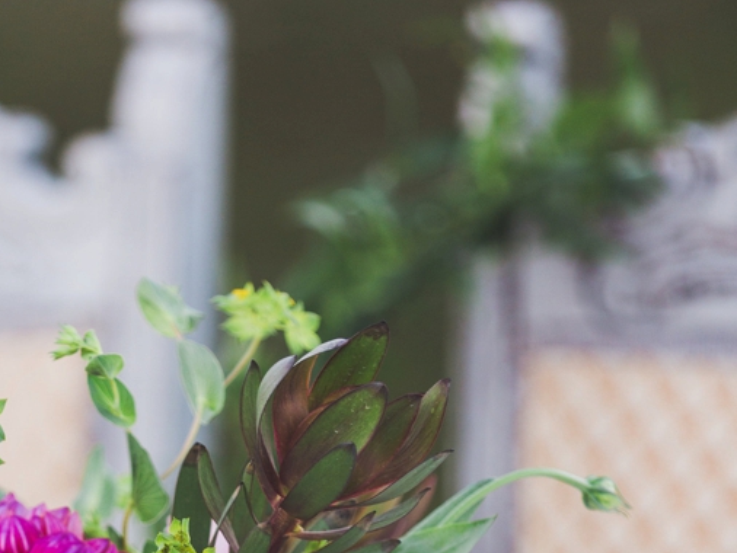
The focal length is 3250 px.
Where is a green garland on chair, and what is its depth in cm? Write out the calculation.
Location: (484, 189)
Opposite edges: (292, 284), (661, 108)
Apparent span = √((661 - 292)² + (284 - 108)²) = 409 px
True span ≈ 28.0 cm
Distance from the camera = focal length × true span / apparent span = 3250 × 28.0 / 409 = 222.5 cm
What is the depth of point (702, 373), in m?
2.167
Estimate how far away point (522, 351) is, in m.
2.209
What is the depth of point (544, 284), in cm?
219.7
